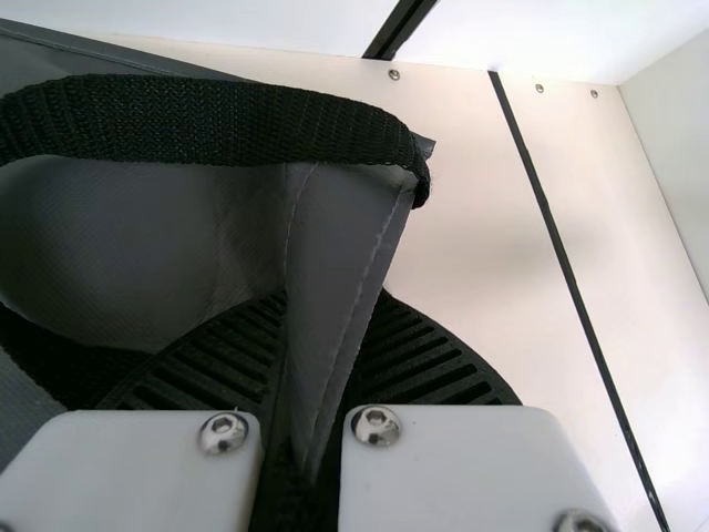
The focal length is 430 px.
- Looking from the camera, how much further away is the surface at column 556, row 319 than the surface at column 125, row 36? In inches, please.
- 5.5 inches
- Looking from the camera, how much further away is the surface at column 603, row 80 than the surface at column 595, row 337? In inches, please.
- 7.0 inches
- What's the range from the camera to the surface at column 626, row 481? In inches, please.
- 18.1 inches
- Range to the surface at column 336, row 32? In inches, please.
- 16.4 inches
